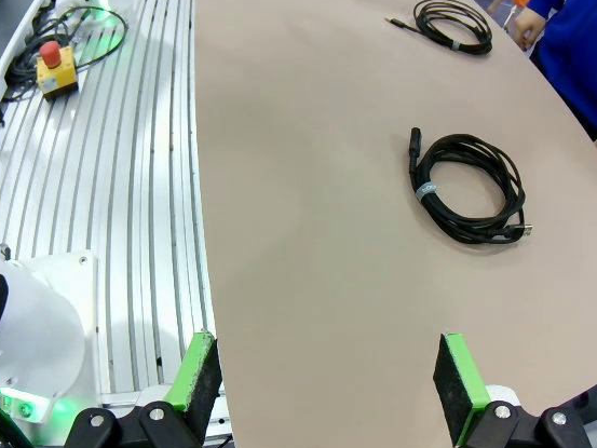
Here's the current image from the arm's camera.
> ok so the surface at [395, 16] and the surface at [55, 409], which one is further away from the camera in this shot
The surface at [395, 16] is more distant.
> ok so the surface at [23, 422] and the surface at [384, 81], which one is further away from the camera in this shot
The surface at [384, 81] is more distant.
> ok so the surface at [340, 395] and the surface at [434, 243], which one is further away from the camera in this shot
The surface at [434, 243] is more distant.
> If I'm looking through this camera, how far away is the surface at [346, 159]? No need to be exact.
It's 400 mm away.
